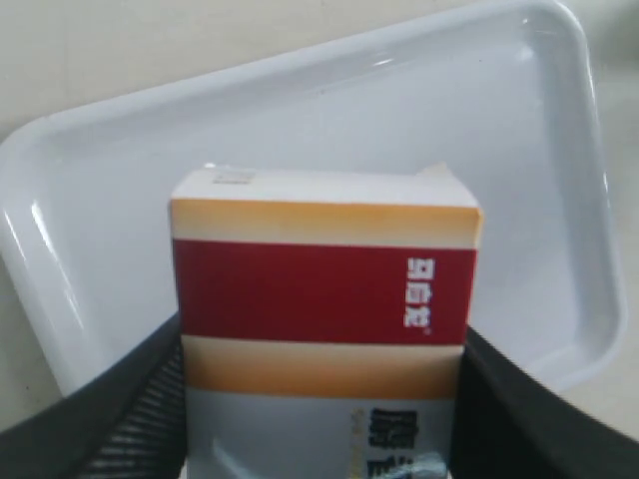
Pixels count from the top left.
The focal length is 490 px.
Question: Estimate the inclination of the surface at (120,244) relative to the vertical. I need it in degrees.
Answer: 89

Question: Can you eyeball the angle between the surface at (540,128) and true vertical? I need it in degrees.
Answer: 90

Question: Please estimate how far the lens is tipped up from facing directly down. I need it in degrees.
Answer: 18

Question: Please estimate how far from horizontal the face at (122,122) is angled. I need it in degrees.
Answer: 39

